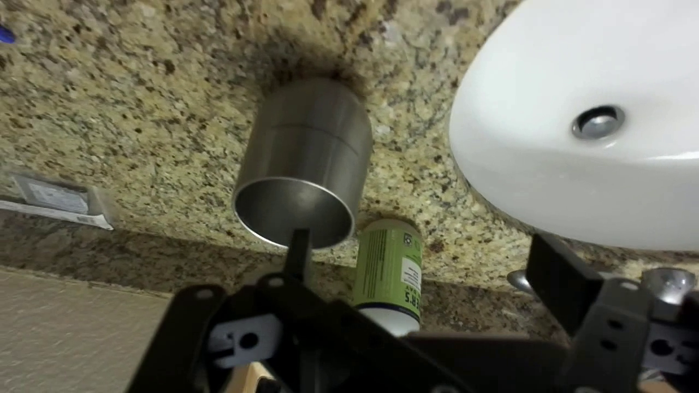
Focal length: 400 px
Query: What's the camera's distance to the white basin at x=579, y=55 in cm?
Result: 26.8
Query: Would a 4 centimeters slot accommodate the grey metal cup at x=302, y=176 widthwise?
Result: No
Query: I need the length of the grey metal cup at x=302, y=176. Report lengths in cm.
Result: 12.4
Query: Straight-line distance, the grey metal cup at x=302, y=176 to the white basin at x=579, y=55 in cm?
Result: 20.2
